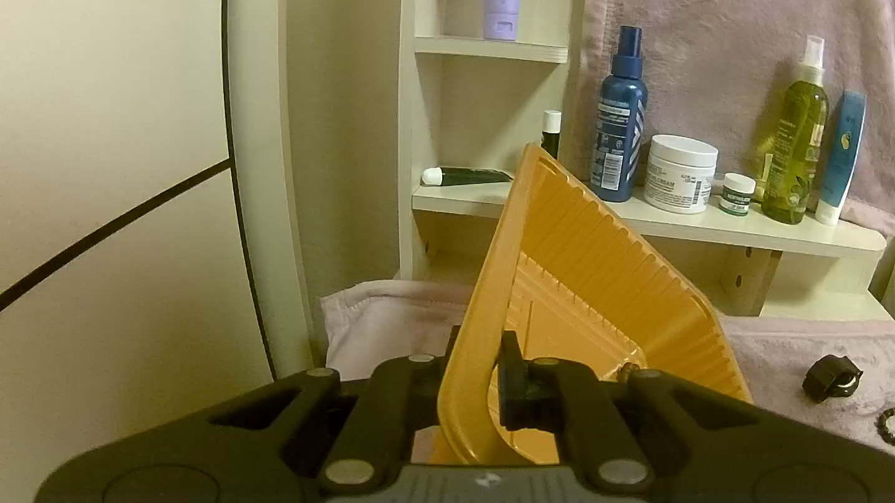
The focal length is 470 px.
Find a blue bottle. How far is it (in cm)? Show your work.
Pixel: (617, 123)
Endpoints: (597, 111), (645, 117)
Apparent size = sqrt((645 - 597)**2 + (117 - 111)**2) = 48 px
True size ~ 4.1 cm
Depth = focal length * true size / apparent size = 470 * 4.1 / 48 = 40.1 cm
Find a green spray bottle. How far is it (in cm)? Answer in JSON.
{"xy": [798, 135], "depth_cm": 35.7}
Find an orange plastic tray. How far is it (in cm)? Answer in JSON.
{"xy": [580, 280], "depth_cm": 34.0}
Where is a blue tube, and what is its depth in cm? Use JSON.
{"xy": [841, 154], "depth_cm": 37.2}
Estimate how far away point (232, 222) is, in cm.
46.3
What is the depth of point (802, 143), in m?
0.356
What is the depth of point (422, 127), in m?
0.399
